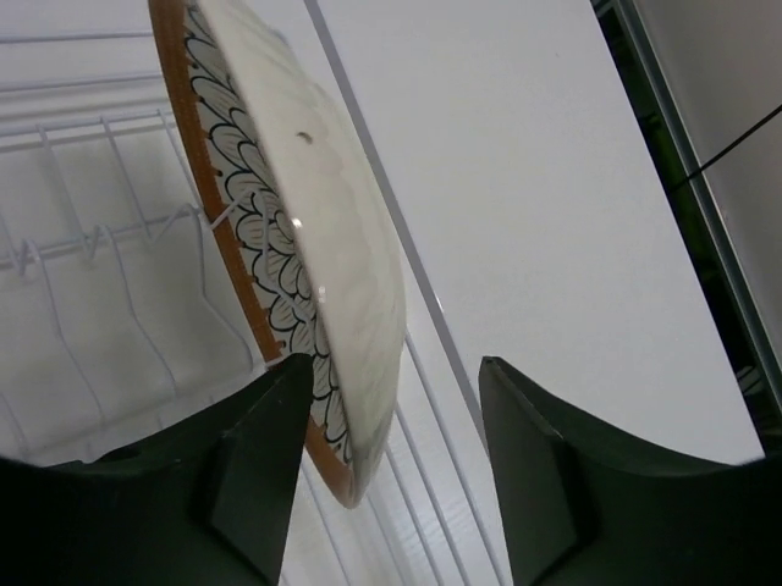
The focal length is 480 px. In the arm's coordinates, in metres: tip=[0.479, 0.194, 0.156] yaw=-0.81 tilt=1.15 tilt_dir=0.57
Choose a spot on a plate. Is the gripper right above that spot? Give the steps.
Plate: pixel (306, 235)
Where the gripper would land: (390, 368)
Gap right in the picture: about -0.035 m
Gap up in the picture: about 0.027 m
Picture right, in the arm's axes = (cos(yaw), sin(yaw)) = (cos(-0.81), sin(-0.81)) = (0.689, -0.724)
Picture up, in the arm's axes = (-sin(yaw), cos(yaw)) = (0.724, 0.689)
Move = gap right * picture right + gap up * picture up = -0.035 * (0.689, -0.724) + 0.027 * (0.724, 0.689) = (-0.005, 0.044) m
Target = tip + move = (0.479, 0.194) + (-0.005, 0.044) = (0.474, 0.238) m
Length of the move = sqrt((-0.005)^2 + 0.044^2) = 0.044 m
Lined up (within 0.02 m)? 0.044 >= 0.02, so no
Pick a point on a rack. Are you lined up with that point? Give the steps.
Rack: pixel (120, 231)
Where the gripper would land: (390, 368)
Gap right in the picture: about -0.101 m
Gap up in the picture: about 0.091 m
Picture right, in the arm's axes = (cos(yaw), sin(yaw)) = (cos(-0.81), sin(-0.81)) = (0.689, -0.724)
Picture up, in the arm's axes = (-sin(yaw), cos(yaw)) = (0.724, 0.689)
Move = gap right * picture right + gap up * picture up = -0.101 * (0.689, -0.724) + 0.091 * (0.724, 0.689) = (-0.004, 0.136) m
Target = tip + move = (0.479, 0.194) + (-0.004, 0.136) = (0.475, 0.330) m
Length of the move = sqrt((-0.004)^2 + 0.136^2) = 0.136 m
Lined up (within 0.02 m)? 0.136 >= 0.02, so no
